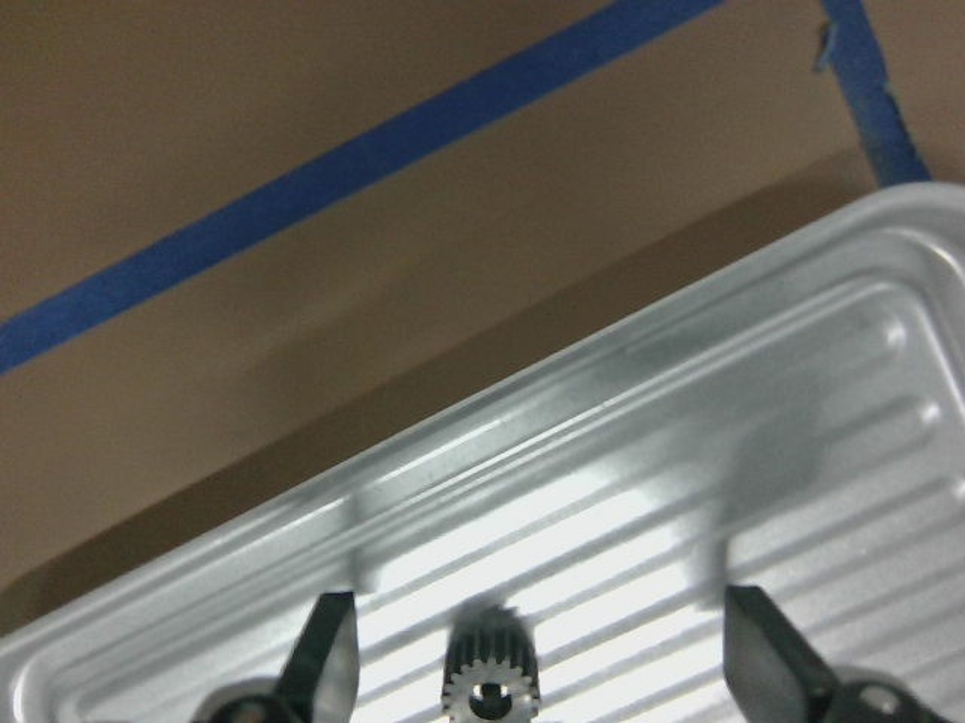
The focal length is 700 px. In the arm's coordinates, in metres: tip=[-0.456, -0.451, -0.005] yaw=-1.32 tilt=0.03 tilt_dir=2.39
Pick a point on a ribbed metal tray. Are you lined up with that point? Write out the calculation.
Ribbed metal tray: at (759, 430)
Spot straight below the gripper: (538, 618)
Offset right in the picture ≈ 0.047 m
Offset up in the picture ≈ 0.044 m
Picture right, in the arm's axes = (cos(yaw), sin(yaw)) = (cos(-1.32), sin(-1.32)) = (0.248, -0.969)
Picture up, in the arm's axes = (-sin(yaw), cos(yaw)) = (0.969, 0.248)
Move = offset right × picture right + offset up × picture up = 0.047 × (0.248, -0.969) + 0.044 × (0.969, 0.248) = (0.054, -0.035) m
New position = tip + move = (-0.456, -0.451) + (0.054, -0.035) = (-0.402, -0.486) m
Length of the move = √(0.054² + (-0.035)²) = 0.064 m
Lined up (within 0.02 m)? 0.064 ≥ 0.02, so no
